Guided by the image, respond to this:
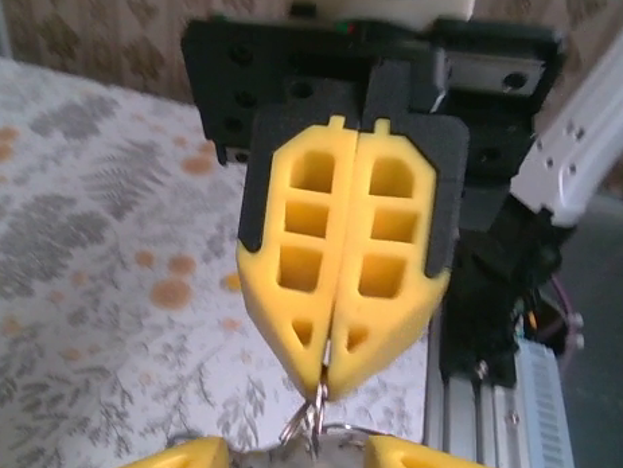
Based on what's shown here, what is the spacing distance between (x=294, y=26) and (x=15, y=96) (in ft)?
2.326

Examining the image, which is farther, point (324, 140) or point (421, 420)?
point (421, 420)

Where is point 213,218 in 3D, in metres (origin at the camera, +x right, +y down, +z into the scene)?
(-0.112, -0.017, 0.596)

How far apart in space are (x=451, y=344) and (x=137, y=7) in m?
0.633

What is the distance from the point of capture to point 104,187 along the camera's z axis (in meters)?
0.602

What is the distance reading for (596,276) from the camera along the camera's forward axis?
64.4 cm

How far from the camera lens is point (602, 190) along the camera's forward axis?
78.6 cm

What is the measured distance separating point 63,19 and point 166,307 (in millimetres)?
554

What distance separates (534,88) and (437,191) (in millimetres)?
51

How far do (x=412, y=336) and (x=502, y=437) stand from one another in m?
0.383

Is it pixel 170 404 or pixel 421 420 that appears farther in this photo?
pixel 421 420

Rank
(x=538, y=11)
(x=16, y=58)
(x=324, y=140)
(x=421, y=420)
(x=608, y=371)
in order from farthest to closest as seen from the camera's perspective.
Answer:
(x=16, y=58), (x=538, y=11), (x=608, y=371), (x=421, y=420), (x=324, y=140)

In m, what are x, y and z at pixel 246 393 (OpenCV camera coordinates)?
(-0.055, 0.136, 0.438)

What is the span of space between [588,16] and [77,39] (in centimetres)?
71.4

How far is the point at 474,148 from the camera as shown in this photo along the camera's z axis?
0.162 meters

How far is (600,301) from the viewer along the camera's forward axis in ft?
2.005

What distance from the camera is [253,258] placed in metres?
0.123

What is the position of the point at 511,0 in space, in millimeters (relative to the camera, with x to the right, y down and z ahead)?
(243, -282, 663)

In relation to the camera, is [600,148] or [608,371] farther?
[608,371]

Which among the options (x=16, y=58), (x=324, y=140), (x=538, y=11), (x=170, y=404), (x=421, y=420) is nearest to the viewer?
(x=324, y=140)

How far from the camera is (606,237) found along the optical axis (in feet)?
2.334

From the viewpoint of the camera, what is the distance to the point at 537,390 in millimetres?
497

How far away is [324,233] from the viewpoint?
0.126m
